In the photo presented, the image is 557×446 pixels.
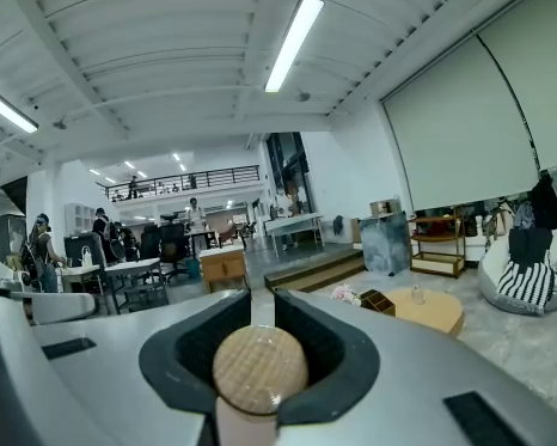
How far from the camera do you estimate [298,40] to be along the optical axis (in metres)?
1.117

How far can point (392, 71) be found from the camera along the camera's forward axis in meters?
1.770

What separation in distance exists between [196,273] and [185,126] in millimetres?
2545

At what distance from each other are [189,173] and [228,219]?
185.9 cm

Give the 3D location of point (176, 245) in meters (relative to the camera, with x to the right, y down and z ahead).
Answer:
(-1.885, 0.462, 3.059)

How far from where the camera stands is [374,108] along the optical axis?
238.7 centimetres

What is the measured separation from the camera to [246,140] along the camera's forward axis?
5.151 m

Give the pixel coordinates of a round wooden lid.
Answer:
(259, 371)

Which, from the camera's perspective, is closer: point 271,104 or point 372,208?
point 271,104

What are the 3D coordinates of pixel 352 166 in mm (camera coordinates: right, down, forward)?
(1430, -1051, 3249)

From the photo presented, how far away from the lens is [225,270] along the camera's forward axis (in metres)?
2.393

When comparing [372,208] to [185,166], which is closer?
[372,208]

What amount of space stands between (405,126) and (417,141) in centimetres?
31.2

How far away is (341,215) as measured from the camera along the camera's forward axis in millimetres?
3847

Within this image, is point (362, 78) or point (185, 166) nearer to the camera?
point (362, 78)

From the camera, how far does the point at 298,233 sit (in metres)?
4.811

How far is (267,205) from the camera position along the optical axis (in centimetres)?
563.5

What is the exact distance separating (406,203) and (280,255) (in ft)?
8.386
